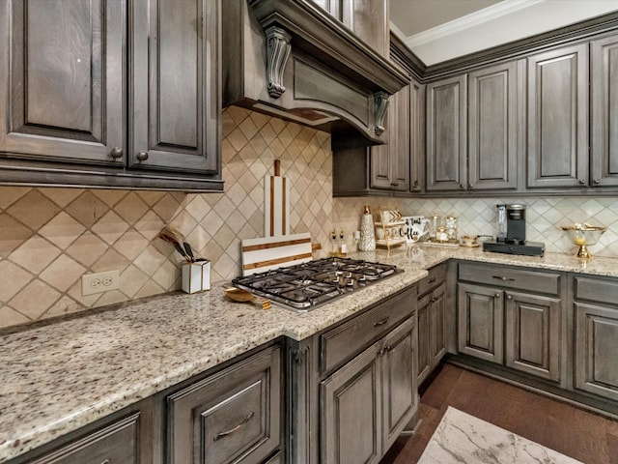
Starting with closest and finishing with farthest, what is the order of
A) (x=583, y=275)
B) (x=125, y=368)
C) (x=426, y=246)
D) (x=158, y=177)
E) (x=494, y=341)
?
1. (x=125, y=368)
2. (x=158, y=177)
3. (x=583, y=275)
4. (x=494, y=341)
5. (x=426, y=246)

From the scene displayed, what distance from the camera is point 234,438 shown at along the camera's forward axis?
3.06 feet

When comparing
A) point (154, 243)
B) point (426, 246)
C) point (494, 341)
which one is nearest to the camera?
point (154, 243)

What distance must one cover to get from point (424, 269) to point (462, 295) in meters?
0.77

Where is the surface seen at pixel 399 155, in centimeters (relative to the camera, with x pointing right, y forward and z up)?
(77, 261, 66)

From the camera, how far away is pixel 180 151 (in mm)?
1079

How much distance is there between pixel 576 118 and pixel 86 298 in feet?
10.6

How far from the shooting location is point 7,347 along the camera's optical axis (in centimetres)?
88

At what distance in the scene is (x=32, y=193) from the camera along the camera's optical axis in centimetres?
105

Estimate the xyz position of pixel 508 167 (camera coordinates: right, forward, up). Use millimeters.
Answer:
(1661, 2535, 535)

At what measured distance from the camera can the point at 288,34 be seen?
4.35ft

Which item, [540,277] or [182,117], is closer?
[182,117]

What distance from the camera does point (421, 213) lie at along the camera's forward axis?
3.39 m

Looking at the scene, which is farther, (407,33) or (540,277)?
(407,33)

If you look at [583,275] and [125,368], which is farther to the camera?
[583,275]

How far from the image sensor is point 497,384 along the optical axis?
238cm

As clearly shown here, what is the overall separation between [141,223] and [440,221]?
9.42ft

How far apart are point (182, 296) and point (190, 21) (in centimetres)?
109

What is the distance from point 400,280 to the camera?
5.33 feet

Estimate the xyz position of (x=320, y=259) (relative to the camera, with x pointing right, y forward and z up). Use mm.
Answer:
(79, 2162, -196)

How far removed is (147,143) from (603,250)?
3.24 metres

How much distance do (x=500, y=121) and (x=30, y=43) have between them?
296 centimetres

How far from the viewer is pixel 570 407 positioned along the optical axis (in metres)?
2.11
